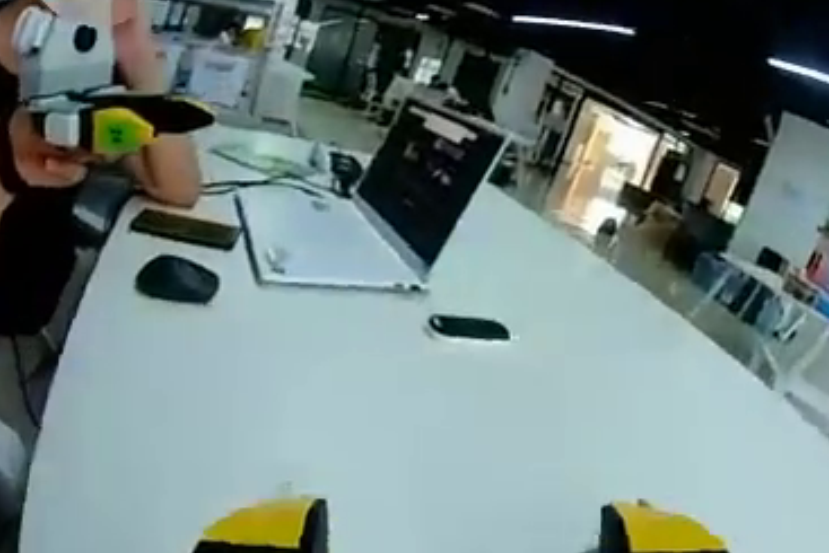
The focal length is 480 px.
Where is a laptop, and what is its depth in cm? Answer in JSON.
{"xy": [378, 238], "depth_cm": 82.2}
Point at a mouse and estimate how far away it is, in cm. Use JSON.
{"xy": [168, 281], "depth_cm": 46.4}
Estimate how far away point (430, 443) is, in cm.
42.7
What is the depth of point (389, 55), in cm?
498.7
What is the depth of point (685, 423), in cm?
62.8
